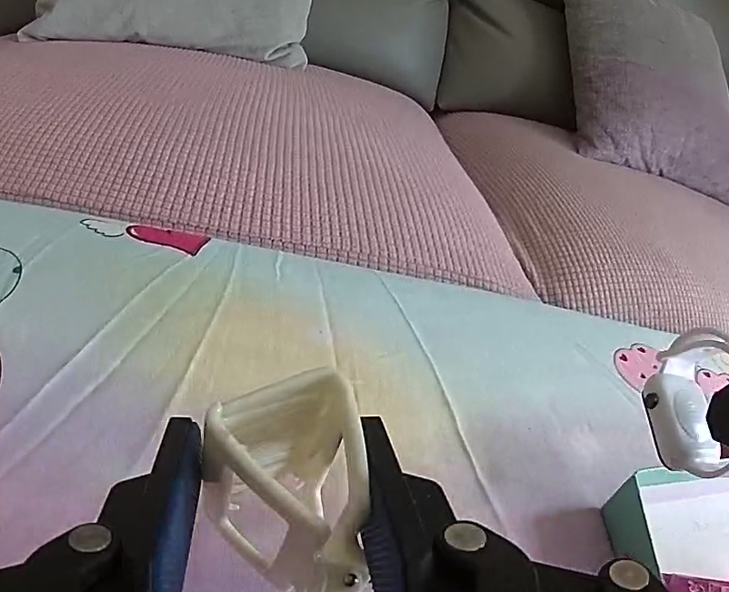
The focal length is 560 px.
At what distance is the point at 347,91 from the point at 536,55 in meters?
0.373

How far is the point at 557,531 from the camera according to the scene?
23.3 cm

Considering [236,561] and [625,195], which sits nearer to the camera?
[236,561]

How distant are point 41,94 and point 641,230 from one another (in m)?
0.653

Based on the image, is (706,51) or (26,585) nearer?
(26,585)

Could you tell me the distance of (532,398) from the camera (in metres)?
0.302

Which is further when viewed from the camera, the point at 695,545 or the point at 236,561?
the point at 695,545

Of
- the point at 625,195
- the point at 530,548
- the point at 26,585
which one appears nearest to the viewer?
the point at 26,585

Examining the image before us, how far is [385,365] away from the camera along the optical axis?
28.9 centimetres

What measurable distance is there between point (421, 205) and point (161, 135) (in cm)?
23.4

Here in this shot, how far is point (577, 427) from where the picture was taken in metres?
0.292

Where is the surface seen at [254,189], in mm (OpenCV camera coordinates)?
(-83, -82, 419)

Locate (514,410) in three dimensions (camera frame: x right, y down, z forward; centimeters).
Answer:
(8.2, 6.1, 29.0)

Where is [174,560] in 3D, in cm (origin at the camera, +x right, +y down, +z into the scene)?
(-2.8, 4.2, 7.7)

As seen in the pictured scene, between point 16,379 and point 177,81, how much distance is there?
0.445 m

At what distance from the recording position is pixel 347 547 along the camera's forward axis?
0.101 m

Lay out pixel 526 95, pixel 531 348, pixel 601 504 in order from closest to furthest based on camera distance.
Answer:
pixel 601 504, pixel 531 348, pixel 526 95

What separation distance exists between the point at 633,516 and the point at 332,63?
76.6 centimetres

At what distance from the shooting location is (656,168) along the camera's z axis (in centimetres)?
79.7

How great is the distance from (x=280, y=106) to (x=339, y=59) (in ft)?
0.986

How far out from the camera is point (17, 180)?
1.152 ft

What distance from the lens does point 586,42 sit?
30.78 inches

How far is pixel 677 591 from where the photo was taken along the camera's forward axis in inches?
7.77
